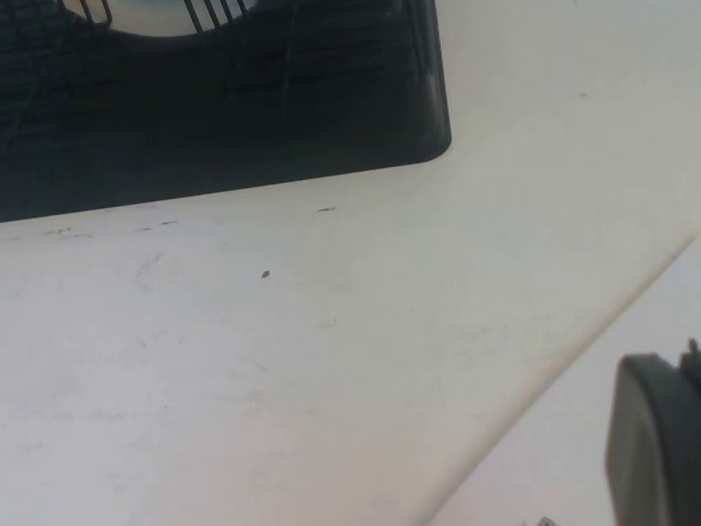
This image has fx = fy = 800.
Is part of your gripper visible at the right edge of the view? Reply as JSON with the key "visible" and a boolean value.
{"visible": true}

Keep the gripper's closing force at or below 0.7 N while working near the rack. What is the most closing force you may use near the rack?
I may use at most 0.7 N of closing force.

i need the depth for the point at <692, 317>
(Unit: cm)
28.6 centimeters

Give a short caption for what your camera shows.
Dark rack on a scuffed white surface

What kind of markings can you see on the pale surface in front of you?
Small dark scuffs and specks

